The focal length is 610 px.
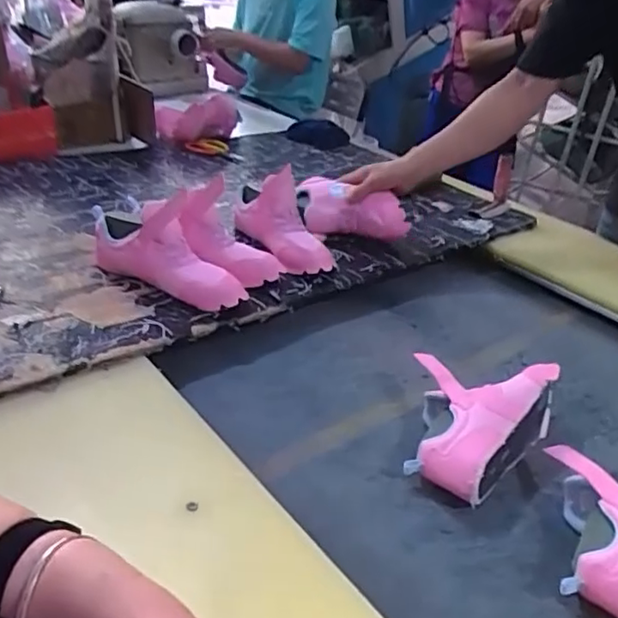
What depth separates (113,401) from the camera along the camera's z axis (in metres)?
0.705

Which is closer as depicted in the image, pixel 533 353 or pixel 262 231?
pixel 533 353

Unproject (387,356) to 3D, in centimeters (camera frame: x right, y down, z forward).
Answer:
(12.2, 7.4, 94.0)

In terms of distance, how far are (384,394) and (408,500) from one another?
0.218m

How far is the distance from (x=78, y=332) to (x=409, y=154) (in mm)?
669

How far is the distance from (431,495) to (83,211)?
2.716 ft

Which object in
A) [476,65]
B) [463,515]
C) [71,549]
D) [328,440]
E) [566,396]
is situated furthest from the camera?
[476,65]

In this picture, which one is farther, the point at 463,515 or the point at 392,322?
the point at 392,322

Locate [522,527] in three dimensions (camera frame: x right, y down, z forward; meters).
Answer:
(0.244, 0.250, 0.692)

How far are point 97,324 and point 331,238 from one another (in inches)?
19.84

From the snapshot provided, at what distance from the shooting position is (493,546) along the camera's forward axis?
2.165ft

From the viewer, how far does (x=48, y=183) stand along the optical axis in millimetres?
1289

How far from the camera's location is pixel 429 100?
227.4 centimetres

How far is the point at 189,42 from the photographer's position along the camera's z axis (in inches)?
86.86

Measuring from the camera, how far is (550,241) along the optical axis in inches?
50.44

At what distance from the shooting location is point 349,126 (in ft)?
8.819

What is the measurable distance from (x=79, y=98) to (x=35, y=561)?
153.0 cm

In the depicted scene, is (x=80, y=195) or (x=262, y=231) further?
(x=80, y=195)

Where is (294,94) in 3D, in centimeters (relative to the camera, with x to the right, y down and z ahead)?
(-5.4, -81.0, 229.0)

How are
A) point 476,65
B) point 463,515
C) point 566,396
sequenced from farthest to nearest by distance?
point 476,65, point 566,396, point 463,515

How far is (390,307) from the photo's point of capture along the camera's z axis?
3.500 feet

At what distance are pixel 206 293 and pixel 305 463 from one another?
313 mm

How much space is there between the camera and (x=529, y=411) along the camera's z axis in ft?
2.470
